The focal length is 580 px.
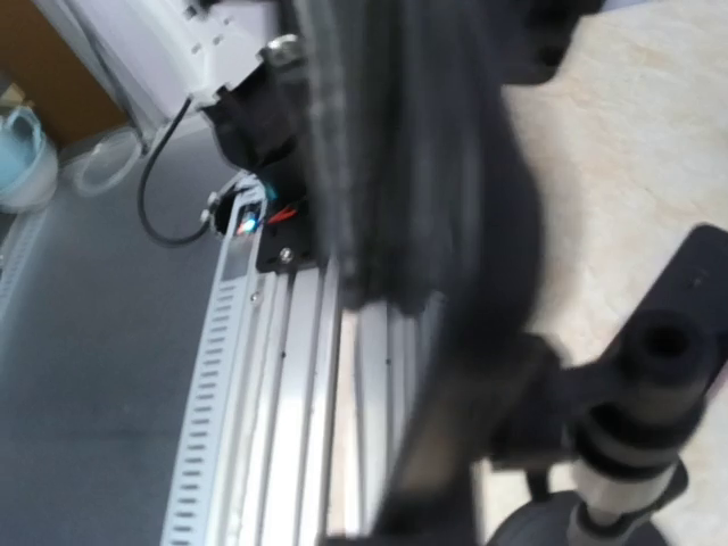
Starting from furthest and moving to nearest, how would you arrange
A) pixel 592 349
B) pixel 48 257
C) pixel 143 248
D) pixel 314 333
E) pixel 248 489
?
pixel 48 257, pixel 143 248, pixel 314 333, pixel 248 489, pixel 592 349

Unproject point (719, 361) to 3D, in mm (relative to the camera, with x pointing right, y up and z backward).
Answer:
(224, -54, -323)

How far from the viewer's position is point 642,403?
0.10 metres

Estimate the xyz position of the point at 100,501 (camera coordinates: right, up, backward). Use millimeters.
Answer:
(-217, -191, -446)

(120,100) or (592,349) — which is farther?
(120,100)

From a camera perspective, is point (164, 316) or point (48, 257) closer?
point (164, 316)

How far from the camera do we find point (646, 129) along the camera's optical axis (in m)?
0.46

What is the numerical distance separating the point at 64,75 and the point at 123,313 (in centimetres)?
124.0

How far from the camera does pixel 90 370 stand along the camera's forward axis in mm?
540

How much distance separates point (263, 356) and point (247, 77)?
223 mm

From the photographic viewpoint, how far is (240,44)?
425mm

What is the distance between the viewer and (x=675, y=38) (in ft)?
1.67

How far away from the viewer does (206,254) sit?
571 millimetres

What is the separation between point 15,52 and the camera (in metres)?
1.40

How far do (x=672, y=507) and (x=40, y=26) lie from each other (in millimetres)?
1660

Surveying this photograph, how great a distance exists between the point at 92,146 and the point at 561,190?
677 millimetres

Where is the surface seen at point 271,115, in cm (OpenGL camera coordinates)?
(-7.0, 12.7, -45.5)

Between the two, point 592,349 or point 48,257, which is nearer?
point 592,349

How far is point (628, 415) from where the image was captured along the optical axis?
0.11m

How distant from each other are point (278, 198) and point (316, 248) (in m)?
0.08

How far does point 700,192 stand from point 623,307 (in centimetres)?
11.9

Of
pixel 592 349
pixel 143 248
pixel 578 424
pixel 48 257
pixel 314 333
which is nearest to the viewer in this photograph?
pixel 578 424

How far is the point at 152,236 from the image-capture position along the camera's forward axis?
617 mm
